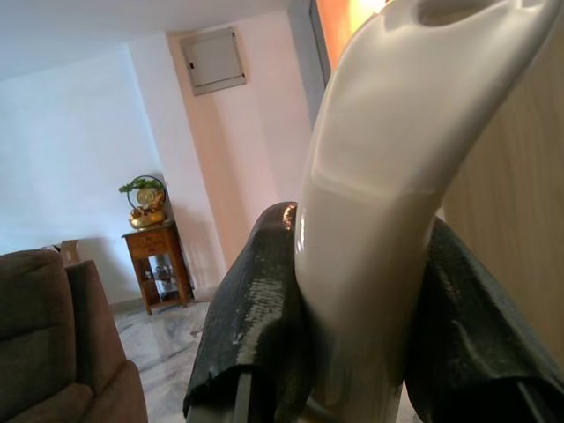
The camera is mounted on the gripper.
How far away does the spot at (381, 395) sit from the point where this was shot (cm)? Roughly 7 cm.
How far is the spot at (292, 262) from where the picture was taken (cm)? Approximately 6 cm.
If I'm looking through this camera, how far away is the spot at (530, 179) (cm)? Roughly 103 cm.
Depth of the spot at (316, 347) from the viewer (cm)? Looks like 6 cm.
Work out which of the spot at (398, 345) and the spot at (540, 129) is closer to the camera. The spot at (398, 345) is nearer.
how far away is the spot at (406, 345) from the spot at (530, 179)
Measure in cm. Somewhere around 119 cm.
